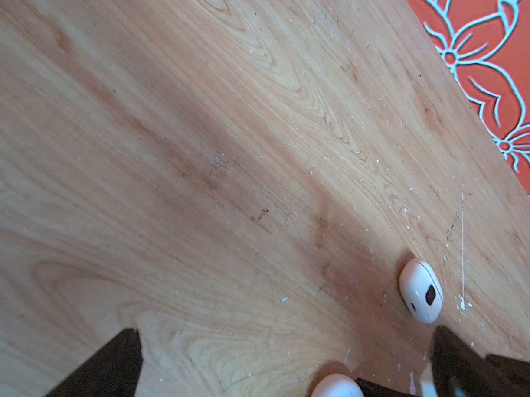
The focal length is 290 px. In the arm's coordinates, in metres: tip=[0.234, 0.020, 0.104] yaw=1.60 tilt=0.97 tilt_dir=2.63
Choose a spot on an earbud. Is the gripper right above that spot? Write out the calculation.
Earbud: pixel (419, 286)
Going straight down, the gripper lands at: (179, 316)
Offset right in the picture ≈ 0.220 m
Offset up in the picture ≈ 0.012 m
Picture right, in the arm's axes = (cos(yaw), sin(yaw)) = (cos(1.60), sin(1.60)) = (-0.029, 1.000)
Picture up, in the arm's axes = (-sin(yaw), cos(yaw)) = (-1.000, -0.029)
Move = offset right × picture right + offset up × picture up = 0.220 × (-0.029, 1.000) + 0.012 × (-1.000, -0.029) = (-0.018, 0.220) m
New position = tip + move = (0.234, 0.020) + (-0.018, 0.220) = (0.216, 0.240) m
Length of the move = √((-0.018)² + 0.220²) = 0.221 m
Lined up (within 0.02 m)? 0.221 ≥ 0.02, so no
